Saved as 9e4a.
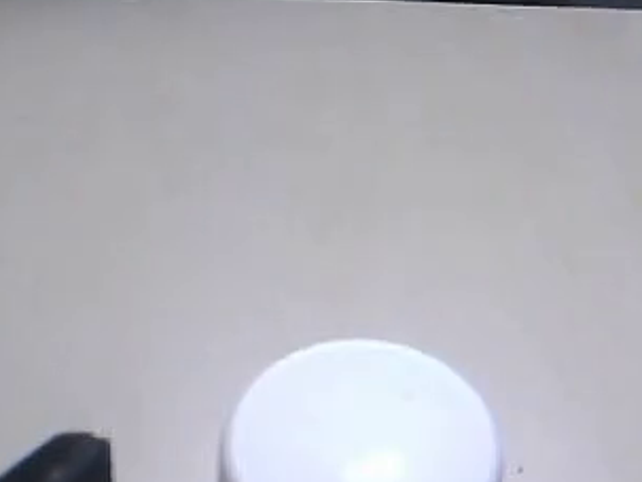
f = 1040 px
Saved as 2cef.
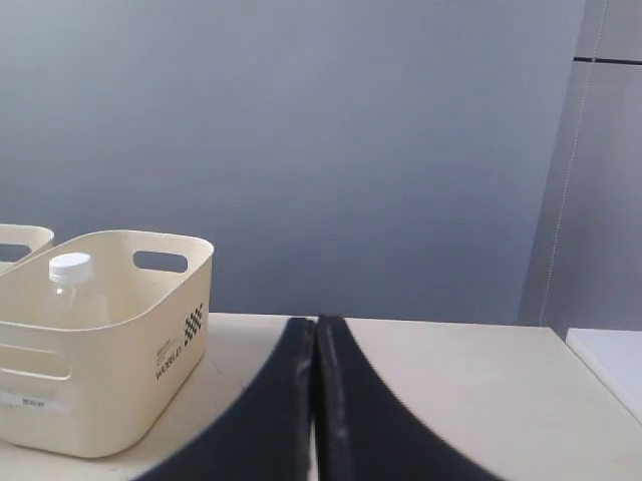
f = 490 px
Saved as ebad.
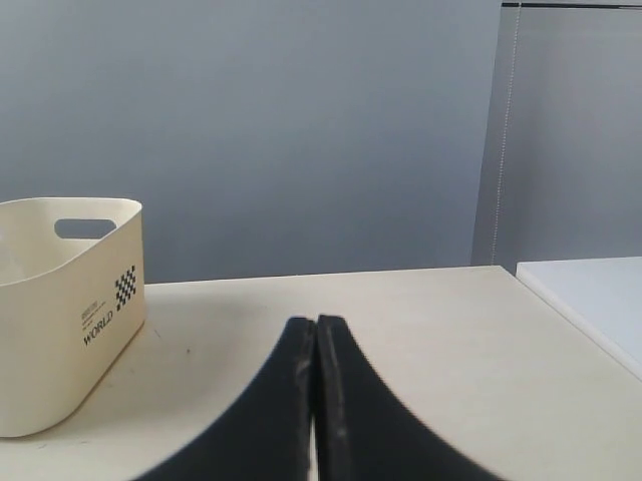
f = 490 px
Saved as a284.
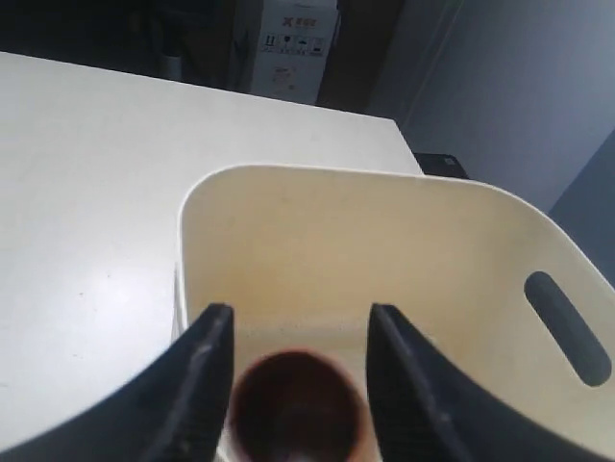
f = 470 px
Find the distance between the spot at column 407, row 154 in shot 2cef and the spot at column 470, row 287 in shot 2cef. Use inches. Best guess: 13.2 in.
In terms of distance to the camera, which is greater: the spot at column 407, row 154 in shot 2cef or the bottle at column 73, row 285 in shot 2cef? The spot at column 407, row 154 in shot 2cef is the farther one.
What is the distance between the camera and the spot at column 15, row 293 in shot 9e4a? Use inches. About 15.2 in.
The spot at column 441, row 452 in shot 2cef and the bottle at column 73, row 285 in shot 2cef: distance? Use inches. ~20.4 in
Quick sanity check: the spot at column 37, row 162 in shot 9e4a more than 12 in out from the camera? yep
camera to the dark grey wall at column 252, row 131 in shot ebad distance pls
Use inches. Its depth is about 37.8 in.
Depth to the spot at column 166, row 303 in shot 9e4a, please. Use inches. Its depth is about 15.1 in.
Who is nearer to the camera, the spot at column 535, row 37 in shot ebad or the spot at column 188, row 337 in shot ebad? The spot at column 188, row 337 in shot ebad is closest.
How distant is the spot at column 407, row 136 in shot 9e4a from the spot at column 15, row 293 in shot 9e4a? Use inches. roughly 7.3 in
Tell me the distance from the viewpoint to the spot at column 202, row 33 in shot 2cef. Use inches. The depth is 36.5 in.
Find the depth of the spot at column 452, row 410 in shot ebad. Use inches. Maybe 17.3 in.
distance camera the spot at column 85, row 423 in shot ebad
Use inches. Approximately 17.0 in.
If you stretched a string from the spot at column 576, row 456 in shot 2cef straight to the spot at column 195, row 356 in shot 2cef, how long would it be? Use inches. Around 16.7 in.
